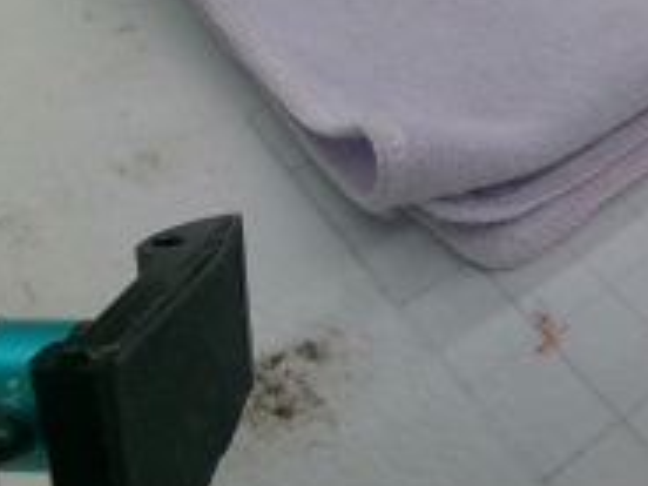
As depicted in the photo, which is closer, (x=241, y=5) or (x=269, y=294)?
(x=269, y=294)

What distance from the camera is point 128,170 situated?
7.82 inches

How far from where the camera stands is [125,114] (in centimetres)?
21.1

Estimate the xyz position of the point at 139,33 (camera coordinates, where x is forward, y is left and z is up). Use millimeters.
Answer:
(230, 52, 61)

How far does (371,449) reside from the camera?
148 millimetres

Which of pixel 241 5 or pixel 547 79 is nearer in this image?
pixel 547 79

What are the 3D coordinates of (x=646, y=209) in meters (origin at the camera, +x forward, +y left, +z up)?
(0.172, -0.076, 0.008)

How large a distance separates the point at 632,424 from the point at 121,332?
107 millimetres

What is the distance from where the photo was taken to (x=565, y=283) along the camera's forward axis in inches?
6.43

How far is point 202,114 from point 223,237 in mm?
114

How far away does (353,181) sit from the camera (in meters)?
0.170

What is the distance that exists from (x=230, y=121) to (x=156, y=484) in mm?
137

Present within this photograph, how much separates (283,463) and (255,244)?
0.172 ft

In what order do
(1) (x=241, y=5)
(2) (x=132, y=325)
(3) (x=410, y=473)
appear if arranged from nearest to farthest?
1. (2) (x=132, y=325)
2. (3) (x=410, y=473)
3. (1) (x=241, y=5)

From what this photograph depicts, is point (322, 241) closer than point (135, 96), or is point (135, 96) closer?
point (322, 241)

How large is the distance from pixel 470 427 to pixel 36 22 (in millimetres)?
176

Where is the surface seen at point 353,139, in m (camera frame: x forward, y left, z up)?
(0.169, -0.007, 0.023)

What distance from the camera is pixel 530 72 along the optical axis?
187mm

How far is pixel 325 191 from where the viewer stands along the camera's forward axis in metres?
0.187

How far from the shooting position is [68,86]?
8.66 inches

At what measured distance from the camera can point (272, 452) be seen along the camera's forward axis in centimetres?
15.1

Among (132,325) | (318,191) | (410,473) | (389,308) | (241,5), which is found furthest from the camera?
(241,5)

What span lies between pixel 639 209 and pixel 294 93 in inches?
3.42
